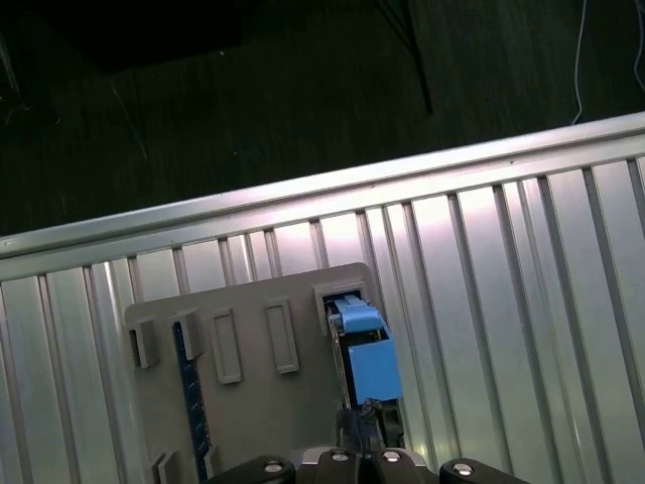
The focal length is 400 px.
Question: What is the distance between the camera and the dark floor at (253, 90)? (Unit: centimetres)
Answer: Approx. 113.6 centimetres

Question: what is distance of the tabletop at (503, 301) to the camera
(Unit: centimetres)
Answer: Approx. 33.4 centimetres

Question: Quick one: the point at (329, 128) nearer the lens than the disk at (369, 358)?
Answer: No

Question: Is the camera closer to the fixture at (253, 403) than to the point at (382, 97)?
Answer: Yes

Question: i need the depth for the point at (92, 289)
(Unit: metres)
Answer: Approx. 0.333 metres

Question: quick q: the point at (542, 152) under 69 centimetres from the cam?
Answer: Yes

